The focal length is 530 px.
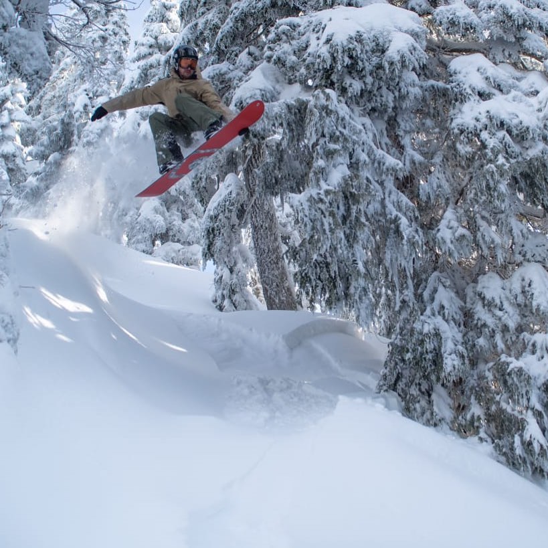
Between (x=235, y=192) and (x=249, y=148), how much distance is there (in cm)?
76

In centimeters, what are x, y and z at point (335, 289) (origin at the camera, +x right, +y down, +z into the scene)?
(82, 21, 705)

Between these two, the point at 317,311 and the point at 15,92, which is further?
the point at 15,92

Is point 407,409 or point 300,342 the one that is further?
point 300,342

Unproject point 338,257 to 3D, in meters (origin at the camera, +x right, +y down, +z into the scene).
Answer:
(0.85, -0.21, 6.93)

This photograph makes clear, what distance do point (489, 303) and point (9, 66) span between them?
22.7 feet

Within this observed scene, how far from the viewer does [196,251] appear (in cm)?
1992

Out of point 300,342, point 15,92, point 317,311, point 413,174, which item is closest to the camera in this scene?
point 413,174

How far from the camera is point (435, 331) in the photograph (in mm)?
6977

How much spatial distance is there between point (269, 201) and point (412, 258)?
349cm

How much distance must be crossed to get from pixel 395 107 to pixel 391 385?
156 inches

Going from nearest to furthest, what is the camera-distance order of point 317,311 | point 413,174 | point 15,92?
point 413,174
point 317,311
point 15,92

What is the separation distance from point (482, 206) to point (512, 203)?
1.33 feet

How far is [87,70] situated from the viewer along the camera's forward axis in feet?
28.2

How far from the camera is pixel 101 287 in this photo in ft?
27.8

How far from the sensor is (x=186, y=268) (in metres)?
17.3

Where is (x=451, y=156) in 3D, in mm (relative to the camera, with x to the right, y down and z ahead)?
(2517, -1665, 7484)

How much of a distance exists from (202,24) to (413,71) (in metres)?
4.52

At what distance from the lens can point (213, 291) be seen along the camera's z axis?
14.5 meters

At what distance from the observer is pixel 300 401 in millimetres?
6586

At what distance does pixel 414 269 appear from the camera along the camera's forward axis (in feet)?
25.0

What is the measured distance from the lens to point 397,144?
26.0ft
